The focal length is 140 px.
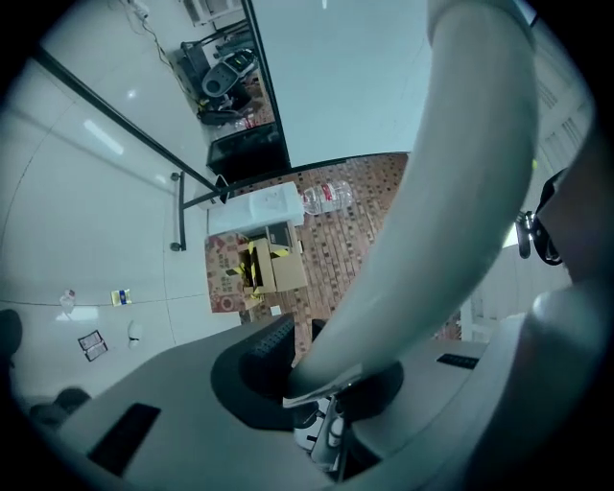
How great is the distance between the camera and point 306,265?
1.391m

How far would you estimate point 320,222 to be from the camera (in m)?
1.470

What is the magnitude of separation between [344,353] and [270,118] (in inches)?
109.69

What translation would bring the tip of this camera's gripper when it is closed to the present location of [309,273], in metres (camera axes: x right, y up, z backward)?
(0.064, -0.266, -1.262)

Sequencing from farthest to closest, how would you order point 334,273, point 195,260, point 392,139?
point 334,273 > point 195,260 > point 392,139

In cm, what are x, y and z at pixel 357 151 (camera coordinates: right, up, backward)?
(29.4, 47.7, -67.0)

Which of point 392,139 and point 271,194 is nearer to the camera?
point 392,139

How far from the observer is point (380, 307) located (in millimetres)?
55

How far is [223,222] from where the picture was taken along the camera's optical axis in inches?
44.11

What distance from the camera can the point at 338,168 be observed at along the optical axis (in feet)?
5.232

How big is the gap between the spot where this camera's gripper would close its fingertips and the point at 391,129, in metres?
0.825

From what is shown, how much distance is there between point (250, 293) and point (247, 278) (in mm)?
123

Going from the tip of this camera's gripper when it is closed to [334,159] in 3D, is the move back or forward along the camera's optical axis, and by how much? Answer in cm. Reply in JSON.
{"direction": "forward", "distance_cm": 60.7}

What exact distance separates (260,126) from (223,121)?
45.2cm

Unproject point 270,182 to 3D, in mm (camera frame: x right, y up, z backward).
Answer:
(-372, 682, -1612)

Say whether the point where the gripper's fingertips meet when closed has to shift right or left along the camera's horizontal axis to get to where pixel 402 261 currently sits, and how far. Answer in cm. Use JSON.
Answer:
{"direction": "right", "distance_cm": 3.4}

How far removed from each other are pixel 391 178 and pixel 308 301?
5.587 feet

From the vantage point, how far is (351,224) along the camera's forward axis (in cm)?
144.1

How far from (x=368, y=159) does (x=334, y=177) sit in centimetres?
56.2

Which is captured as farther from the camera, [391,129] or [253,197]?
[253,197]

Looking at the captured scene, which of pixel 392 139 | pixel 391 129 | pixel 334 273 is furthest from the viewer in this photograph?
pixel 334 273

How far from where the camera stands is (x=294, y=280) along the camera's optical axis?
1.032m

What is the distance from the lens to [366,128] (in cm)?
50.8

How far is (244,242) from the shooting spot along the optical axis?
1143mm

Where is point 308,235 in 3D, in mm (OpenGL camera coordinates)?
(65, 54, -1451)

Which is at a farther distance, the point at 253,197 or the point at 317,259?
the point at 317,259

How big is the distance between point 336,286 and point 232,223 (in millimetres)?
1081
